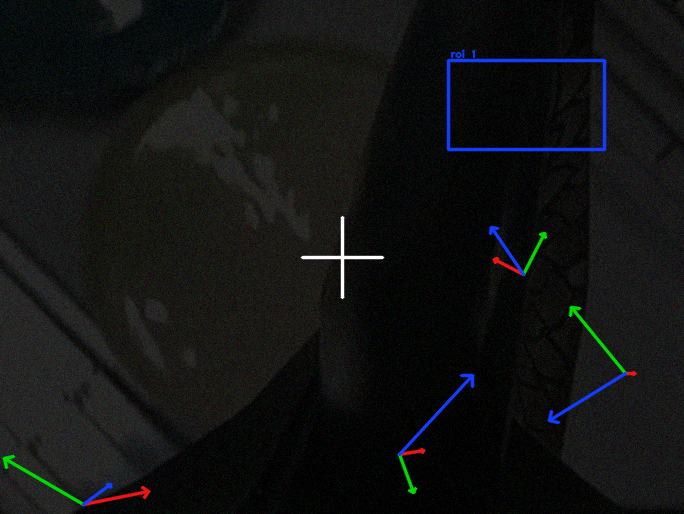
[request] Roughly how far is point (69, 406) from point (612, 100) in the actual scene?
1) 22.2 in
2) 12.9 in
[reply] 2)
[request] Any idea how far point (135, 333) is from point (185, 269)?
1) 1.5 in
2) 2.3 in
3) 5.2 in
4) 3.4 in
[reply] 1)
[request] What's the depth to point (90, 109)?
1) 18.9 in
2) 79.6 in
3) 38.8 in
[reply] 1)
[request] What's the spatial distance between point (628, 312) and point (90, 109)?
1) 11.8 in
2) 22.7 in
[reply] 1)
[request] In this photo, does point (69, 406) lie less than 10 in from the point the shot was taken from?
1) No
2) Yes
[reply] 1)
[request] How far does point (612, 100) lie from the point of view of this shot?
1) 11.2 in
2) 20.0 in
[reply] 2)
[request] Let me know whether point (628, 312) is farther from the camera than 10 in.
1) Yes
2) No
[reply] 1)
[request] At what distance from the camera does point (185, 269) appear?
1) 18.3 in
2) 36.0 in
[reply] 1)
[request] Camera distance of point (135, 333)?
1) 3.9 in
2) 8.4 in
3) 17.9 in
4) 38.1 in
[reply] 3)
